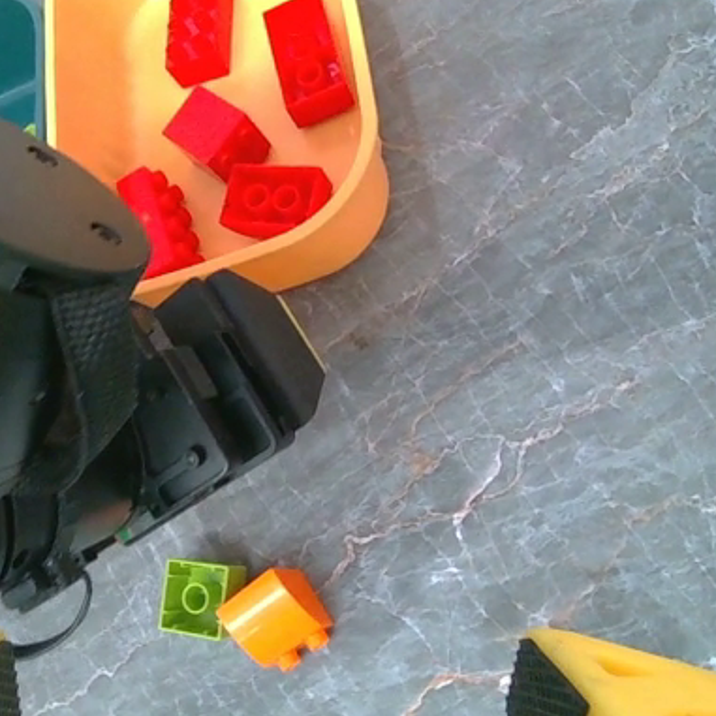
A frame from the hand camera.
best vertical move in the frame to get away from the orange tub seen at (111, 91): down
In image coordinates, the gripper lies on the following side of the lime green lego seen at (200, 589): right.
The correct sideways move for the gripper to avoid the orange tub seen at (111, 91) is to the right.
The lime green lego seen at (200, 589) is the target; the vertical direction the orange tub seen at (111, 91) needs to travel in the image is down.
